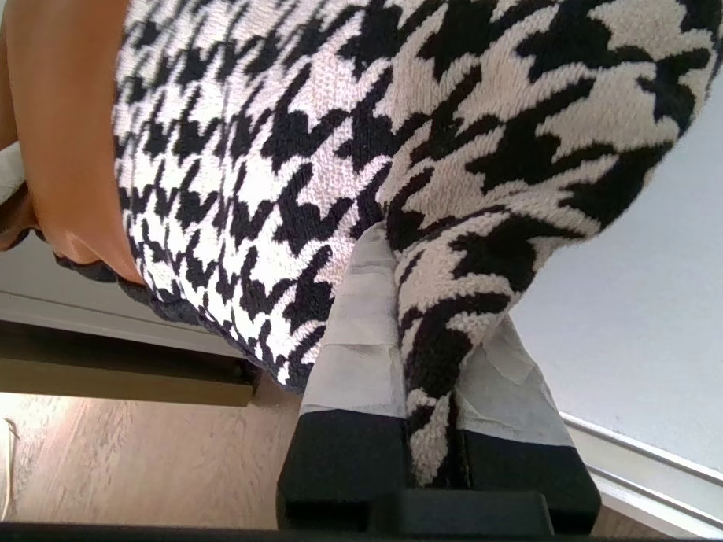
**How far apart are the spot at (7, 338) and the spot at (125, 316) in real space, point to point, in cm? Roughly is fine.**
17 cm

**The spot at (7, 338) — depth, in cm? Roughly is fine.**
65 cm

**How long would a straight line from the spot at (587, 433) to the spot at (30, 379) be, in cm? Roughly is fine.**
69 cm

